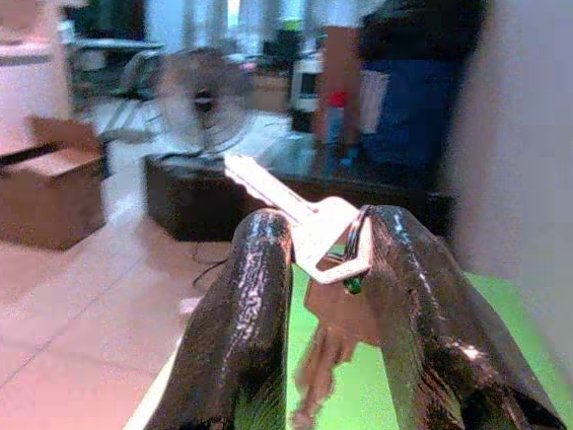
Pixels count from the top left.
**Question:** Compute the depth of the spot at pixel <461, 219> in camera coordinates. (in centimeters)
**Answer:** Roughly 89.3 centimeters from the viewpoint.

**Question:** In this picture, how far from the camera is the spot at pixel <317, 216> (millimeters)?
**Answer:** It's about 106 millimeters away.

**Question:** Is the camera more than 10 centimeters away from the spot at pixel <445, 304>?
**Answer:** No

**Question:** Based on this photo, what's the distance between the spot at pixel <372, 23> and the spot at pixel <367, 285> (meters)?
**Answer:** Somewhere around 1.110 meters.

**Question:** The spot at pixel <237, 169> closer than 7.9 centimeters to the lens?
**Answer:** No

